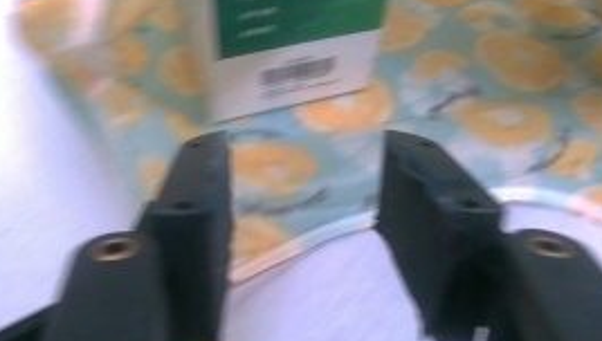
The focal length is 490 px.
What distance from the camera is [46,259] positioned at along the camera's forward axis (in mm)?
185

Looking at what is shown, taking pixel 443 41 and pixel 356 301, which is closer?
pixel 356 301

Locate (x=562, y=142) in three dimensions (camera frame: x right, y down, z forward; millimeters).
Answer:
(124, -13, 238)

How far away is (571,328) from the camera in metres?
0.06

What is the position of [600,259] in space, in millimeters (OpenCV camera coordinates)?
(125, 37, 206)

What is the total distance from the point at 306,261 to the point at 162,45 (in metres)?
0.13

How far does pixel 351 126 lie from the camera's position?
24.0 cm

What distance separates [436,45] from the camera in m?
0.28

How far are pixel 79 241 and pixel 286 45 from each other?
121 mm

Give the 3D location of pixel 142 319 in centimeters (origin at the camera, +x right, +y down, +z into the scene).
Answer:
(-2.0, 1.9, 6.0)

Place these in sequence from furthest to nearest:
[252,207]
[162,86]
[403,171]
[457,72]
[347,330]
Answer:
[457,72], [162,86], [252,207], [347,330], [403,171]

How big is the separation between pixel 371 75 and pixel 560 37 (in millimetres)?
118

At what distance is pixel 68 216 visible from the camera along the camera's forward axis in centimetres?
19.9

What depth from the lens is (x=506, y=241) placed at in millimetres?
78

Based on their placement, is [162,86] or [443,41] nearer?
[162,86]

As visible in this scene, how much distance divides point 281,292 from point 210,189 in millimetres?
107

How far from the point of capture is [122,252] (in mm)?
76

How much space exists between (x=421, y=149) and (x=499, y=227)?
0.098 feet

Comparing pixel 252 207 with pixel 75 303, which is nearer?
pixel 75 303

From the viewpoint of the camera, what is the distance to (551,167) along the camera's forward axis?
231mm

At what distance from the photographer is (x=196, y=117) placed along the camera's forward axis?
23.1cm

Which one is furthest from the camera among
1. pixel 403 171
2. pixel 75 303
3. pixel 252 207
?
pixel 252 207

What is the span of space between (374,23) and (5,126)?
18.1 cm
